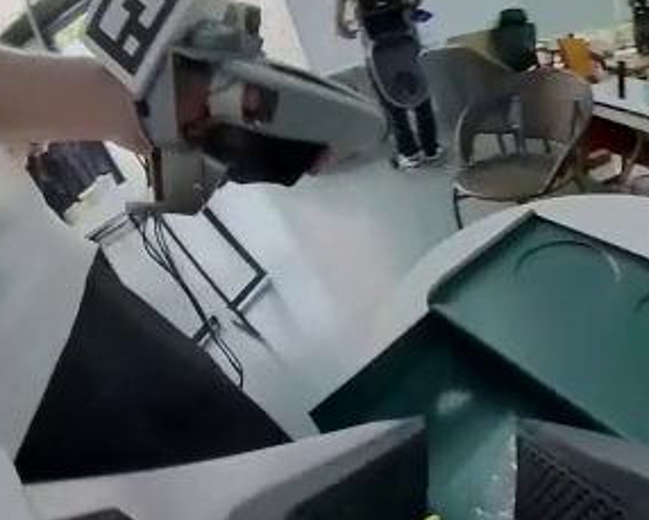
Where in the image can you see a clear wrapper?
(477, 471)

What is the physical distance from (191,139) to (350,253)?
1.759 m

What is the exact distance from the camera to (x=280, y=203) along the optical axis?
2952 millimetres

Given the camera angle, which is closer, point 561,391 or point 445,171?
point 561,391

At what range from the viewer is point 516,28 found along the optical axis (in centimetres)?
298.9

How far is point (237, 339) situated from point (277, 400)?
20.06 inches

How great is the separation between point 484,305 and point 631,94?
60.04 inches

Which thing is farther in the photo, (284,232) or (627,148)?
(284,232)

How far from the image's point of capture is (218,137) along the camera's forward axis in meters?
0.224

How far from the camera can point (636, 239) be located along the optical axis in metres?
0.287

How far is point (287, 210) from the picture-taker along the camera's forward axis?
279.0 cm

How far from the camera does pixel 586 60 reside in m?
2.558

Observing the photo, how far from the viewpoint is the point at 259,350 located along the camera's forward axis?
166.1cm

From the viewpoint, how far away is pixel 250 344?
1730mm

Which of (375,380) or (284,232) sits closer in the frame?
(375,380)

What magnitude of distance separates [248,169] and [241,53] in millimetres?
76

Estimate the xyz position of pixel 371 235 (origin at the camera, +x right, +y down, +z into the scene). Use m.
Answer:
(0.263, -0.146, 2.017)

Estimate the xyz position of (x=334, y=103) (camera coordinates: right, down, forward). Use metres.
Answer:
(0.002, -0.087, 0.188)
